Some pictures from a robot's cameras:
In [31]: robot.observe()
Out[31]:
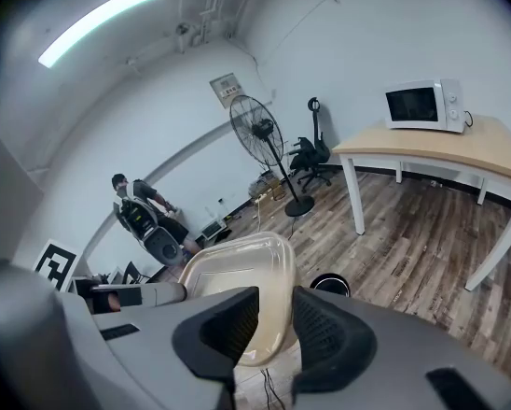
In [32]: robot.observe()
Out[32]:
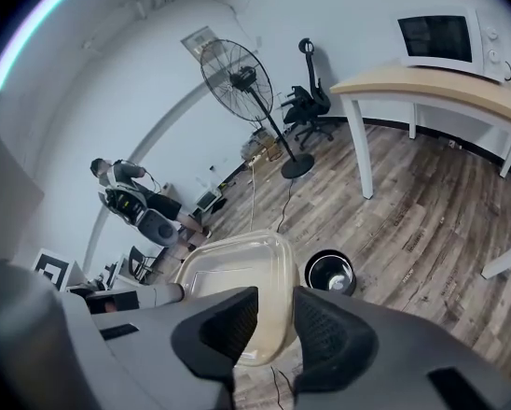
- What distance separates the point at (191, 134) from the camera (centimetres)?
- approx. 210 cm
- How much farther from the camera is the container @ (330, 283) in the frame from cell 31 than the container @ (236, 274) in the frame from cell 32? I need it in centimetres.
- 56 cm
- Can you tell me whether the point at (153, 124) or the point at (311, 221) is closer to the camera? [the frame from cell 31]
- the point at (311, 221)
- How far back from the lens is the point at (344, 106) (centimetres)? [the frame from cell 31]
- approx. 142 cm
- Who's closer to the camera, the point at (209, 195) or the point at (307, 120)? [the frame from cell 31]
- the point at (307, 120)
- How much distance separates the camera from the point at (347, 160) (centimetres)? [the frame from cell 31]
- approx. 75 cm
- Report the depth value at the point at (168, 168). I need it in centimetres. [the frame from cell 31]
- approx. 225 cm
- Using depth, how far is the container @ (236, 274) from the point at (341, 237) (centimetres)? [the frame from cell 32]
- approx. 92 cm
